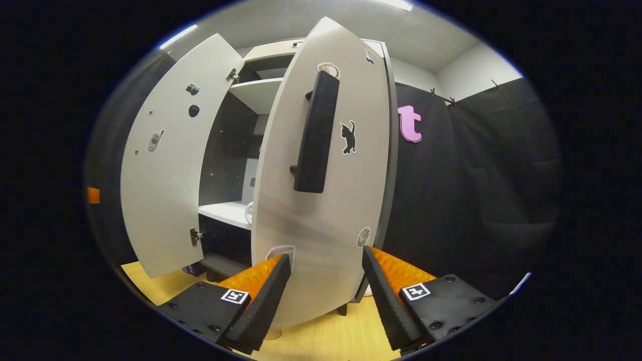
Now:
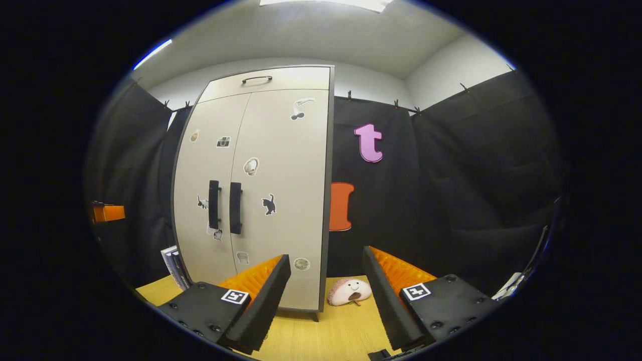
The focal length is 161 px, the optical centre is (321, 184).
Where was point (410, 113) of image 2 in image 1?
[446, 102]
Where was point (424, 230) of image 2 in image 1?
[455, 221]
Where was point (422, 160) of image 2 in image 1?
[457, 148]
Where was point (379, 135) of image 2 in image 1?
[418, 117]
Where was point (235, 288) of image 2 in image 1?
on the gripper
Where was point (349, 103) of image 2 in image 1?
hidden
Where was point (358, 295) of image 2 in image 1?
hidden
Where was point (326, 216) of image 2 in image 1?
[395, 173]
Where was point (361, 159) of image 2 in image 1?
[402, 137]
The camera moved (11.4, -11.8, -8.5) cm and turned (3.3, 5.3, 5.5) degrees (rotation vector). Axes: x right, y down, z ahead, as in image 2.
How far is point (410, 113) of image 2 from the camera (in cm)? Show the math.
Match in image 1: (446, 102)
Lens distortion: too large to triangulate
Depth ≈ 104.8 cm
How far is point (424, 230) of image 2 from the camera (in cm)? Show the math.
Match in image 1: (455, 221)
Lens distortion: too large to triangulate
Depth ≈ 87.8 cm
